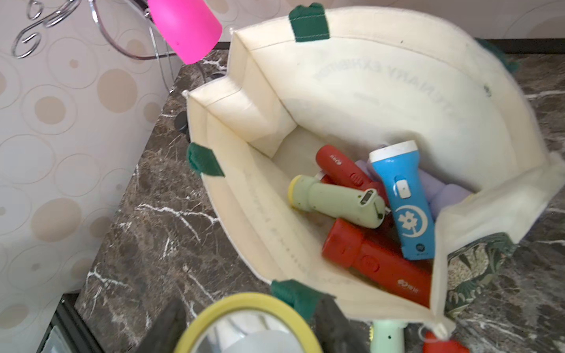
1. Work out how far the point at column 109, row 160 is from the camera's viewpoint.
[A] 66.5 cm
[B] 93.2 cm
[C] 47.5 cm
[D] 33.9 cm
[A] 66.5 cm
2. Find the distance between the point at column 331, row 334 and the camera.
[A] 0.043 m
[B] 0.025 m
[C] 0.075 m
[C] 0.075 m
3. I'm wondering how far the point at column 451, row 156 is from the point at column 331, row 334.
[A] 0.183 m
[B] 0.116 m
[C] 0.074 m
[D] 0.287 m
[D] 0.287 m
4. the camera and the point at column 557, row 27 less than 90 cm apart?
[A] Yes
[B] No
[A] Yes
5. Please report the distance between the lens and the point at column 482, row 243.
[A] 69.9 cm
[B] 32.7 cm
[B] 32.7 cm
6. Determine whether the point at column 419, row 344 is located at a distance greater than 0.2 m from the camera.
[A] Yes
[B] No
[A] Yes
